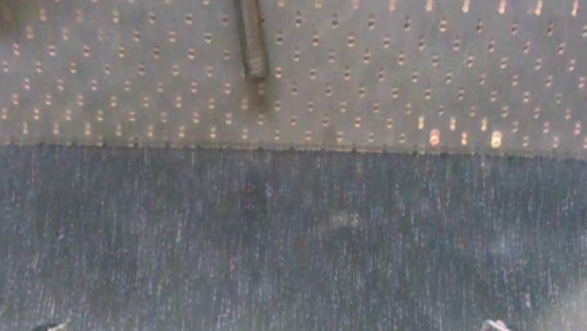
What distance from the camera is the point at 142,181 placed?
1.124ft

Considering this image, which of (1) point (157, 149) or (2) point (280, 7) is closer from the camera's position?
(2) point (280, 7)

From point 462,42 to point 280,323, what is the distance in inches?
9.56

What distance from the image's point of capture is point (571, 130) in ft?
1.27

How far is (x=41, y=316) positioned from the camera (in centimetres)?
25.2

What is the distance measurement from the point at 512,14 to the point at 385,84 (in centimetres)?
10.0

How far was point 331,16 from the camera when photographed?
327 millimetres

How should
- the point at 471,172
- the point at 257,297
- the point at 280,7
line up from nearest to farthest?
the point at 257,297, the point at 280,7, the point at 471,172

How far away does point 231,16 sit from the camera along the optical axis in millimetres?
326

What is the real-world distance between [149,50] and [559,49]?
0.31m

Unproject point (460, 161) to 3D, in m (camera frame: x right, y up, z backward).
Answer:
(0.144, 0.003, -0.387)

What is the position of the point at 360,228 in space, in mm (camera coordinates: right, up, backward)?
(48, -46, -319)

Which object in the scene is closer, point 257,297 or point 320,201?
point 257,297

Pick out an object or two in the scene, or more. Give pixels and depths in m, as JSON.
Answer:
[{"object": "hammer handle", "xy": [247, 15], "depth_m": 0.322}]

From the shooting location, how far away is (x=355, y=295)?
0.28m

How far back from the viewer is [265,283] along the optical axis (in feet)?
0.91

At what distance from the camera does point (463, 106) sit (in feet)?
1.21

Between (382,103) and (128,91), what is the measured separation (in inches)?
8.04
